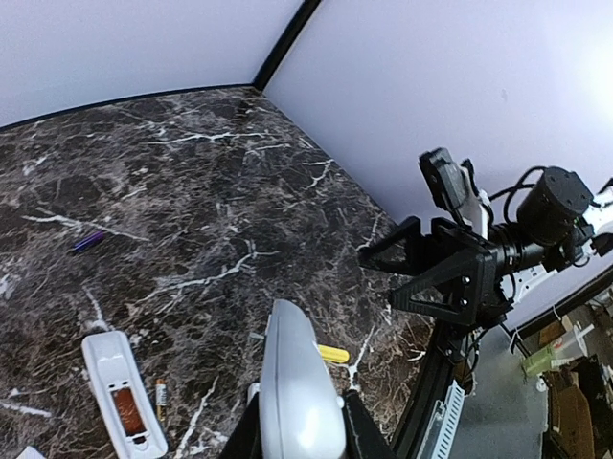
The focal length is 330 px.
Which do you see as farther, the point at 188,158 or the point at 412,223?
the point at 188,158

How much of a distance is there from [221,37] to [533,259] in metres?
0.697

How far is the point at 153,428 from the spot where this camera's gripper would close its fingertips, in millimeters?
242

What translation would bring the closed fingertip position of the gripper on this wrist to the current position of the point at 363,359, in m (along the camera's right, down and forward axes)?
(0.094, 0.136, 0.364)

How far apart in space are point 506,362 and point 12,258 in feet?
3.209

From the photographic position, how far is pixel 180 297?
0.366 metres

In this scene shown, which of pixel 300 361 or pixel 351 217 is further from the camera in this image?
pixel 351 217

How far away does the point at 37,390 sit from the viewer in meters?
0.214

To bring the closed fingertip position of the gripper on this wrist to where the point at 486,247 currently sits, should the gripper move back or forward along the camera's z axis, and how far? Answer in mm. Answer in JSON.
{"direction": "forward", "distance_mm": 158}

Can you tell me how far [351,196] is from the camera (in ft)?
2.360

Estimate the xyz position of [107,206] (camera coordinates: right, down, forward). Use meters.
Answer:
(-0.248, -0.032, 0.379)

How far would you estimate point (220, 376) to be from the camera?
1.094 ft

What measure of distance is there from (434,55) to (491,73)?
136mm

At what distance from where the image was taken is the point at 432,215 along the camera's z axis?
30.60 inches

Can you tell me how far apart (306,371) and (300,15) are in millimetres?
884

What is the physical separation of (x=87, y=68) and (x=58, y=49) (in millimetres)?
74

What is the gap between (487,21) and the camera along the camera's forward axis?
1.743ft

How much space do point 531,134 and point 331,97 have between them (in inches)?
19.65

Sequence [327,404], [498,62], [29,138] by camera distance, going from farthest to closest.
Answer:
[498,62], [29,138], [327,404]

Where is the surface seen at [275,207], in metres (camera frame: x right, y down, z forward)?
(-0.039, -0.041, 0.559)

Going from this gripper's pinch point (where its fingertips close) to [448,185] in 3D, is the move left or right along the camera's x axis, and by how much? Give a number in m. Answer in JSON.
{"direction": "right", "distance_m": 0.127}

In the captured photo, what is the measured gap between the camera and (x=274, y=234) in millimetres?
516

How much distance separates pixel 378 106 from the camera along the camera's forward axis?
2.449 ft

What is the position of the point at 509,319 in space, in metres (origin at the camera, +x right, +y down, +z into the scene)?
(0.587, 0.248, 0.763)

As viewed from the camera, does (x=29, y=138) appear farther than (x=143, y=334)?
Yes

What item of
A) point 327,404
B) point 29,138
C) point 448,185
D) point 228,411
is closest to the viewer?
point 327,404

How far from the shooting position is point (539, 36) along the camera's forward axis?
481 millimetres
